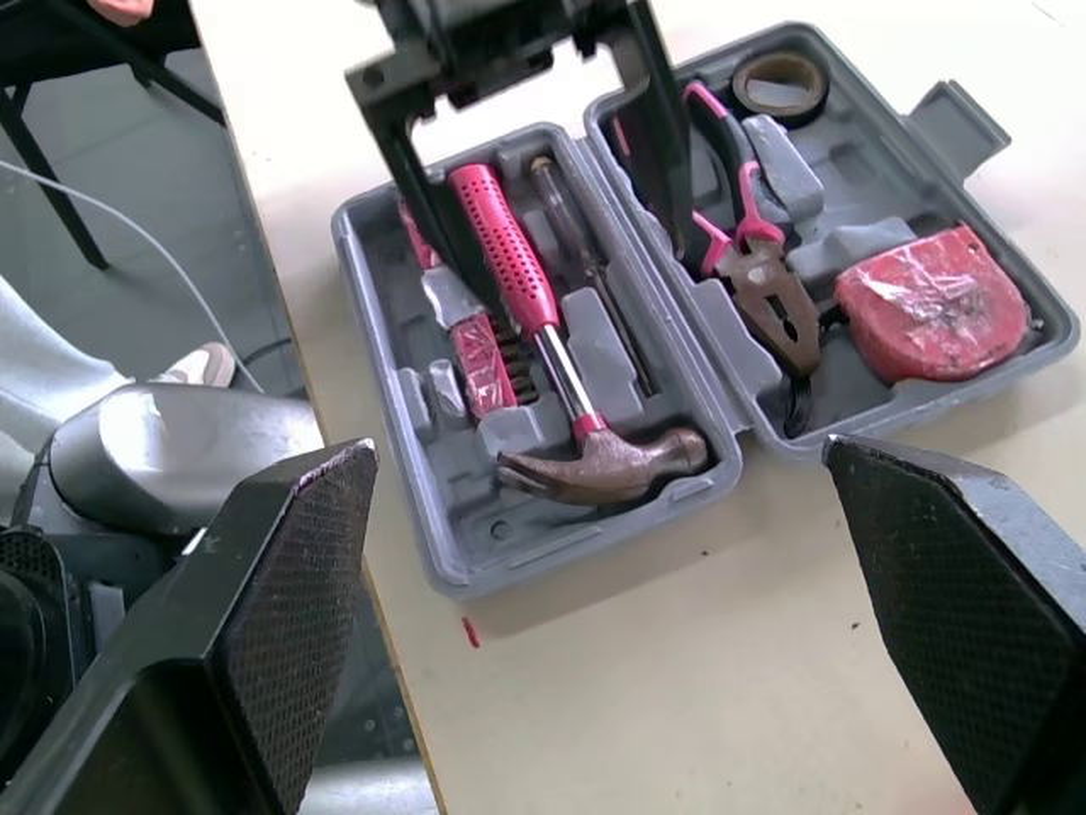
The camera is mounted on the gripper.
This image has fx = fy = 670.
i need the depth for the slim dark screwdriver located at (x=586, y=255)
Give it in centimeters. 29.0 centimeters.
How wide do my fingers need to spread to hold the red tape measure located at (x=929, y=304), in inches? 2.3 inches.
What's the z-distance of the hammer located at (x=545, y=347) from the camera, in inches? 10.7 inches.
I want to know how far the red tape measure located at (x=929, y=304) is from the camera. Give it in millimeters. 240 millimeters.
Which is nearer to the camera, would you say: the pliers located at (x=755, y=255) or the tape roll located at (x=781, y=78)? The pliers.
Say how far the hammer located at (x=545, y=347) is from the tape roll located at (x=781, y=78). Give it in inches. 7.2 inches.
